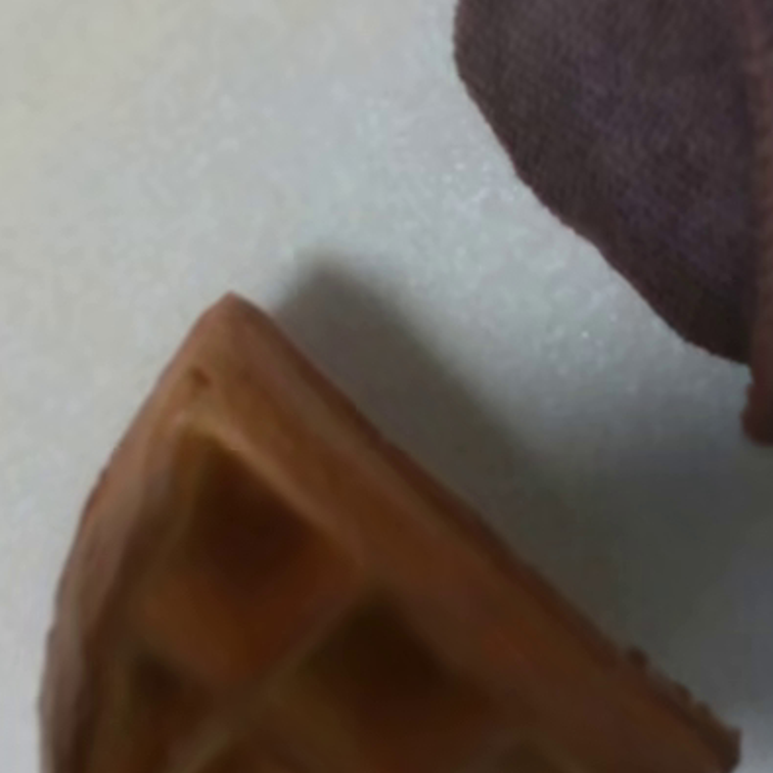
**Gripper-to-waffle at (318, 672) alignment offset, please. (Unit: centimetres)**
Left 0.8 centimeters, then up 0.7 centimeters

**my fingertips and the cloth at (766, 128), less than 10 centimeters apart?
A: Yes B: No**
A

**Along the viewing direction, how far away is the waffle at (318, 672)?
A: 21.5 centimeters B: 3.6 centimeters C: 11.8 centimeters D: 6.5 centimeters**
C

